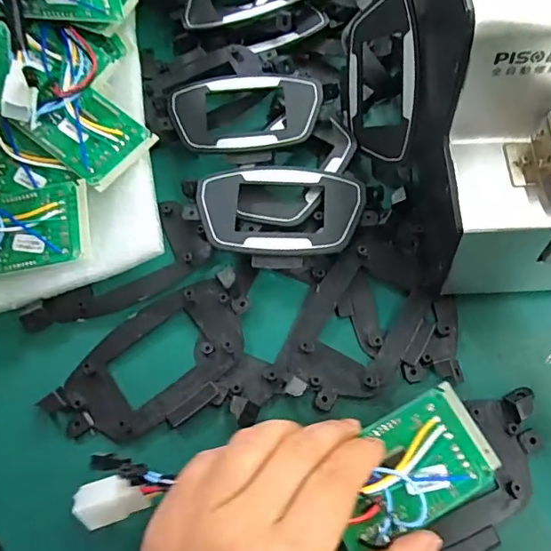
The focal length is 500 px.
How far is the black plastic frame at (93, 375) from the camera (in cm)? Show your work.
Endpoints: (52, 415), (254, 271)
Actual size ~ 13.9 cm
Size in the image = sqrt((254 - 52)**2 + (415 - 271)**2) = 248 px
Depth = focal length * actual size / size in the image = 500 * 13.9 / 248 = 28.0 cm
